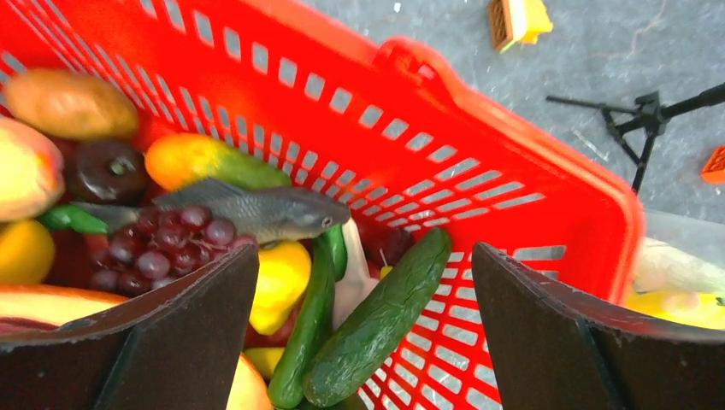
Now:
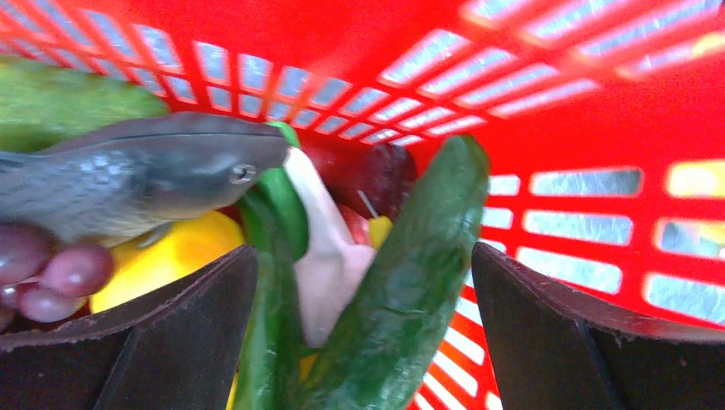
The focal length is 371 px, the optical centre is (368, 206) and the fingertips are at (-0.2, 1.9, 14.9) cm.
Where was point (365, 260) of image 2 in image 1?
[375, 284]
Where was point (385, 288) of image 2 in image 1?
[384, 293]
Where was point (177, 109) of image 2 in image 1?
[294, 185]
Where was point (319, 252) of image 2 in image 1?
[350, 280]
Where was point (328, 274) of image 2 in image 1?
[352, 293]
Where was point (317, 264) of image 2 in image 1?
[347, 287]
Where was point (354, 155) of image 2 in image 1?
[381, 230]
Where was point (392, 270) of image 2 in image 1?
[390, 285]
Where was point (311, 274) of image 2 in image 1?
[343, 292]
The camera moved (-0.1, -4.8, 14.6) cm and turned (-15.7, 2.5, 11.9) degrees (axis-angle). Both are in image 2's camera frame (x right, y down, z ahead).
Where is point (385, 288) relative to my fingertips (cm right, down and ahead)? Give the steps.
Match in image 1: (384, 293)
Lens distortion: small
With the camera's turn undone = (384, 293) rotated by (15.7, -2.5, -11.9) degrees = (374, 187)
Parallax in y = 187 - 288 = -101 px
Pixels from centre = 187 - 206 = -19 px
Depth = (focal length * move down - pixels from centre * move ahead) / parallax = (371 * (-4.8) - (-19) * 14.6) / (-101) = (-1780.8 - (-277.4)) / (-101) = -1503.4 / (-101) = 14.9 cm
Right of the camera = (x - centre x) * depth / focal length = (385 - 368) * 14.9 / 371 = 0.7 cm
Down from the camera = (y - centre y) * depth / focal length = (288 - 206) * 14.9 / 371 = 3.3 cm
From the fingertips = (right, down, depth) - fingertips = (0.7, 3.3, 14.9) - (-0.2, 1.9, 14.9) = (0.9, 1.4, 0.0) cm
Between the fingers? yes
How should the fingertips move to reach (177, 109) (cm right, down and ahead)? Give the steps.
Match in image 1: (294, 185)
Lens distortion: small
With the camera's turn undone = (294, 185) rotated by (15.7, -2.5, -11.9) degrees = (259, 98)
Parallax in x = 259 - 177 = 82 px
Pixels from centre = 259 - 368 = -109 px
Depth = (focal length * move right - pixels from centre * move ahead) / parallax = (371 * (-0.1) - (-109) * 14.6) / 82 = (-37.1 - (-1591.4)) / 82 = 1554.3 / 82 = 19.0 cm
Right of the camera = (x - centre x) * depth / focal length = (177 - 368) * 19.0 / 371 = -9.8 cm
Down from the camera = (y - centre y) * depth / focal length = (109 - 206) * 19.0 / 371 = -5.0 cm
From the fingertips = (right, down, depth) - fingertips = (-9.8, -5.0, 19.0) - (-0.2, 1.9, 14.9) = (-9.6, -6.9, 4.1) cm
Between the fingers? no
